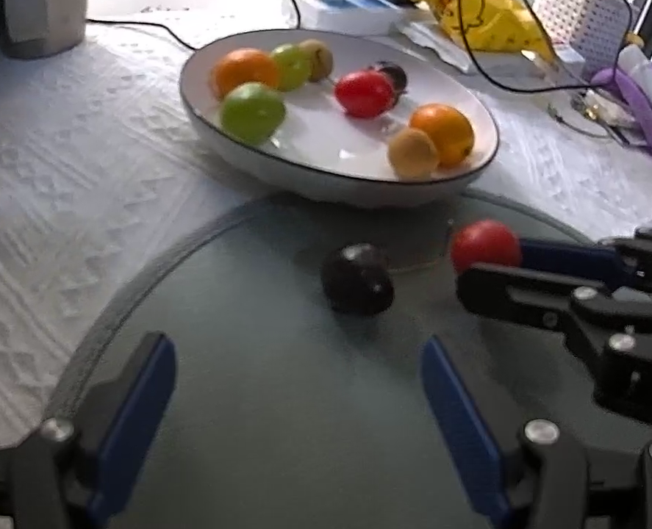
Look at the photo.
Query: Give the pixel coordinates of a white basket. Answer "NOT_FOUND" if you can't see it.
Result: [585, 8]
